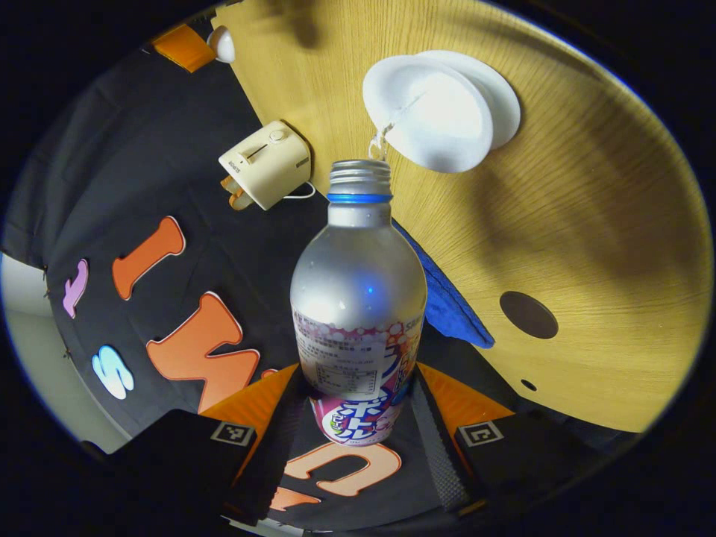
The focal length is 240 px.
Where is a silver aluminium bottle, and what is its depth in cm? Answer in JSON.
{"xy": [358, 284], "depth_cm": 8.3}
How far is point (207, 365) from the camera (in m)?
0.42
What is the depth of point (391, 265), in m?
0.09
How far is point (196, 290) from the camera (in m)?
0.48
